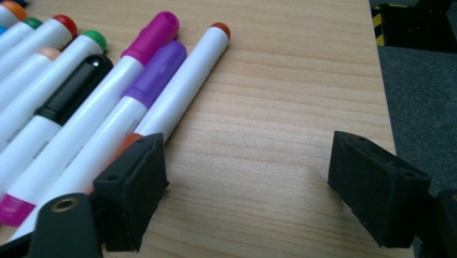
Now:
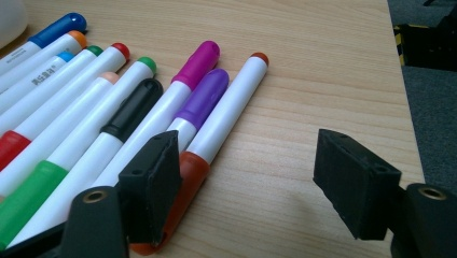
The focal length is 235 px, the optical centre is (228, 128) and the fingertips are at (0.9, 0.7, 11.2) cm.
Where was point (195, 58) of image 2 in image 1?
[149, 31]
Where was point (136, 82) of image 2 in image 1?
[79, 58]
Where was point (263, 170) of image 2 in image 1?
[226, 151]
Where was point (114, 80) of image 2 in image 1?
[54, 56]
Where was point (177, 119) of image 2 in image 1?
[125, 98]
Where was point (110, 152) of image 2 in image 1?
[45, 137]
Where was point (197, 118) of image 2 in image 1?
[148, 96]
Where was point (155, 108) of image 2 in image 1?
[101, 86]
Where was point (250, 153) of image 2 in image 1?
[212, 134]
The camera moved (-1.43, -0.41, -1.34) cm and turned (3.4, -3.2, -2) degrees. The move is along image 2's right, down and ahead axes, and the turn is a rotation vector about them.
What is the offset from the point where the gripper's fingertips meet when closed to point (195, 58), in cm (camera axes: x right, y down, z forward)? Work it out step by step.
In image 1: (149, 31)
Lens distortion: small
Corrected for the turn = (149, 31) rotated by (-3.4, 3.2, 2) degrees = (168, 46)
Parallax in x = 168 − 195 = -27 px
Pixels from centre = 168 − 228 = -60 px
Depth = (focal length × move right − pixels from centre × move ahead) / parallax = (235 × (-1.43) − (-60) × (-1.34)) / (-27) = (-336.05 − 80.4) / (-27) = -416.45 / (-27) = 15.4 cm
Right of the camera = (x − centre x) × depth / focal length = (195 − 228) × 15.4 / 235 = -2.2 cm
Down from the camera = (y − centre y) × depth / focal length = (58 − 128) × 15.4 / 235 = -4.6 cm
Offset = (right, down, depth) − fingertips = (-2.2, -4.6, 15.4) − (0.9, 0.7, 11.2) = (-3.1, -5.3, 4.2) cm
If I closed now, would that point be between the fingertips? no
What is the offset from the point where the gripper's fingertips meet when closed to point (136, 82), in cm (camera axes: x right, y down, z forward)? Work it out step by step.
In image 1: (79, 58)
Lens distortion: small
Corrected for the turn = (79, 58) rotated by (-3.4, 3.2, 2) degrees = (101, 70)
Parallax in x = 101 − 136 = -35 px
Pixels from centre = 101 − 228 = -127 px
Depth = (focal length × move right − pixels from centre × move ahead) / parallax = (235 × (-1.43) − (-127) × (-1.34)) / (-35) = (-336.05 − 170.18) / (-35) = -506.23 / (-35) = 14.5 cm
Right of the camera = (x − centre x) × depth / focal length = (136 − 228) × 14.5 / 235 = -5.7 cm
Down from the camera = (y − centre y) × depth / focal length = (82 − 128) × 14.5 / 235 = -2.8 cm
Offset = (right, down, depth) − fingertips = (-5.7, -2.8, 14.5) − (0.9, 0.7, 11.2) = (-6.6, -3.5, 3.3) cm
If I closed now, would that point be between the fingertips? no
